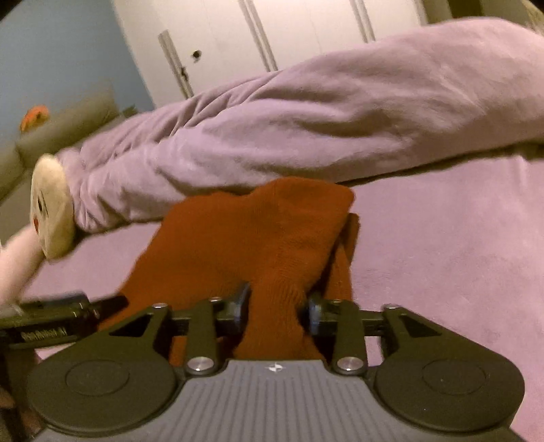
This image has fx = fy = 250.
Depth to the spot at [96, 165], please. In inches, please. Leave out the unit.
26.0
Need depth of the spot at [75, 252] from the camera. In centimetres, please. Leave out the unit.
48.0
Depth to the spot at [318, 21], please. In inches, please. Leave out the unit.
53.3
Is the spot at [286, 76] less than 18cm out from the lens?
no
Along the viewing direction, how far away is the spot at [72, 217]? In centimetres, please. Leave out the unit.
48.0
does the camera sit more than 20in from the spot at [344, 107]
no
